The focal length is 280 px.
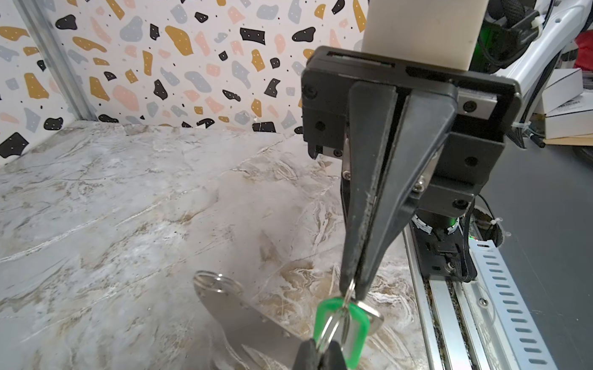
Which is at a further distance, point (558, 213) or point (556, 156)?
point (556, 156)

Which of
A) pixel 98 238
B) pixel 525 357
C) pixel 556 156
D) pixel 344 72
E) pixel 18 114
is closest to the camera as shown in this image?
pixel 344 72

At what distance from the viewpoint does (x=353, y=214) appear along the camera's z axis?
0.350ft

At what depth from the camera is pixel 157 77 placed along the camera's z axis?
699 millimetres

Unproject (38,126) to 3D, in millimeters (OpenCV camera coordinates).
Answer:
(-540, -115, 664)

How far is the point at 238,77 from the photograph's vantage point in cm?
67.5

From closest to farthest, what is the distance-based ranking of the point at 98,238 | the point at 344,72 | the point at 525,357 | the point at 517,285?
the point at 344,72 < the point at 525,357 < the point at 517,285 < the point at 98,238

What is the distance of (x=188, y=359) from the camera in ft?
0.970

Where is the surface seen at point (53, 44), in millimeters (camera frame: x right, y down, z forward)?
(-507, -278, 669)

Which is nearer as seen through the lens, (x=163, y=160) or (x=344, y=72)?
(x=344, y=72)

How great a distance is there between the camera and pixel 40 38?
0.653 metres

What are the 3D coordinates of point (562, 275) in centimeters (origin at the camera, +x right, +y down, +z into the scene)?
(35.9, 11.4, 34.5)

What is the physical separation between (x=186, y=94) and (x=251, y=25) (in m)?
0.224

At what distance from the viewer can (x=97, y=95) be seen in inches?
29.29

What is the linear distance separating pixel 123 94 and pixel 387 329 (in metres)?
0.754

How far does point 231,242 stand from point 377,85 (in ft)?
1.097

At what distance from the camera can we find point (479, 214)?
0.432 m

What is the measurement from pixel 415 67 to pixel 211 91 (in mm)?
643

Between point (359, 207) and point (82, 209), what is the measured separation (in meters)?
0.512

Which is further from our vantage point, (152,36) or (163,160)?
(152,36)

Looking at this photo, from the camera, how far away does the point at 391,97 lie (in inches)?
4.81

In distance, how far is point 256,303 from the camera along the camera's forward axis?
1.107ft

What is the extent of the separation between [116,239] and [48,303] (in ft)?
0.317
